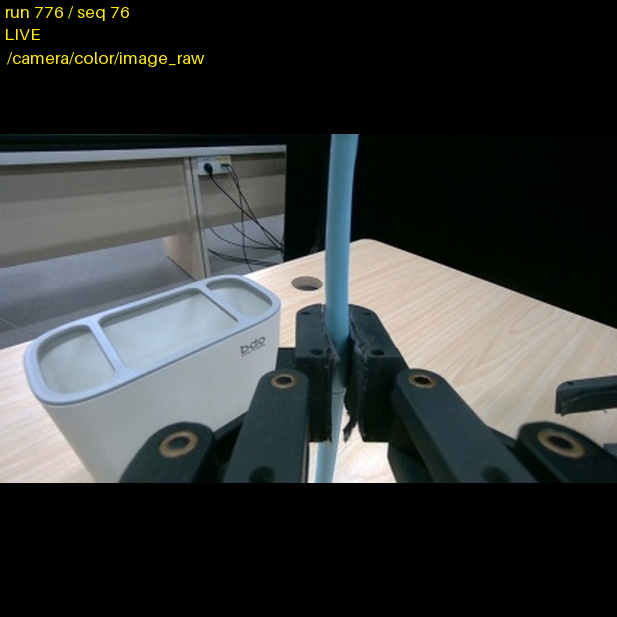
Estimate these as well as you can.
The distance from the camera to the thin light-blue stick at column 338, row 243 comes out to 9 centimeters.
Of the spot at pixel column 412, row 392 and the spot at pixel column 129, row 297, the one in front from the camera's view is the spot at pixel column 412, row 392.
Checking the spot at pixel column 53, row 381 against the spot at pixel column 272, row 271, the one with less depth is the spot at pixel column 53, row 381.
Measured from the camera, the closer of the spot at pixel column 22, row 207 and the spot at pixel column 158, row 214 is the spot at pixel column 22, row 207.
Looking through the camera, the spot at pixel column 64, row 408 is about 15 centimeters away.
